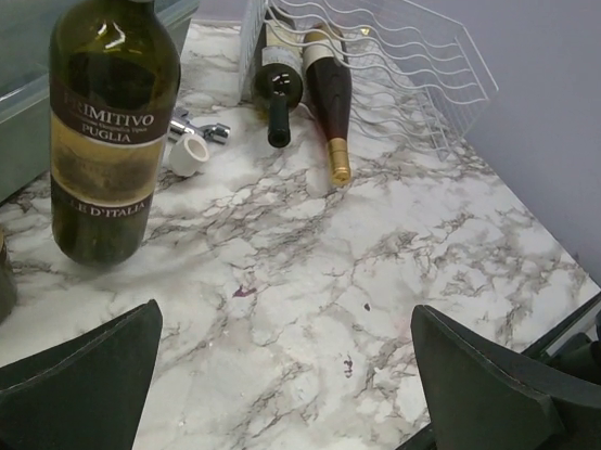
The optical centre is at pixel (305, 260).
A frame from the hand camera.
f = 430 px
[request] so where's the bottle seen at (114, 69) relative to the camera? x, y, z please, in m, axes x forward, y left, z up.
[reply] (0.234, 0.106, 0.106)
